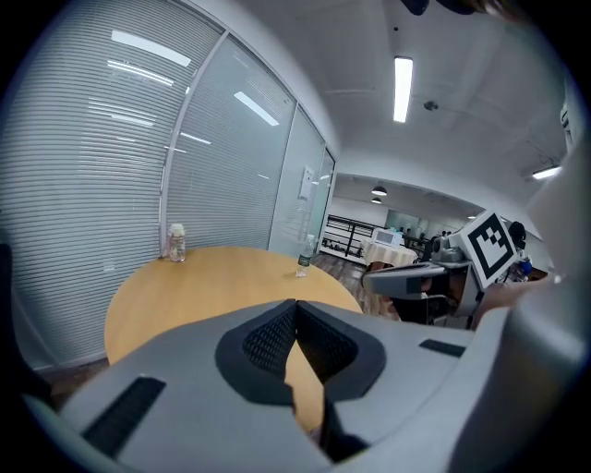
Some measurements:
Query: The tabletop at (203, 276) and point (320, 238): distance? In meters, please. Answer in JSON.
Result: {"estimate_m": 3.15}
Query: Determine whether the tabletop at (203, 276) is positioned at a distance of less than 1 metre from the camera. Answer in JSON.
Result: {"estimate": true}
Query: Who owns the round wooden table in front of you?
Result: I can't tell from the photo who owns the table.
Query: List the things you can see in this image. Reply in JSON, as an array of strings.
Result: ["round wooden table", "clear bottle with a label", "small clear container", "glass partition with blinds", "black-and-white square marker", "ceiling lights", "grey gripper with black fingertips", "shelving"]
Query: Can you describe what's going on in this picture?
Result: A grey gripper with black fingertips points towards a round wooden table holding a bottle and a small clear container, beside a glass partition with blinds in an office-like room.
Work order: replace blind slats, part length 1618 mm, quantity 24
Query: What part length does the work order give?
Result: The work order gives a part length of 1618 mm.
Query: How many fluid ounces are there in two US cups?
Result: 16 fluid ounces
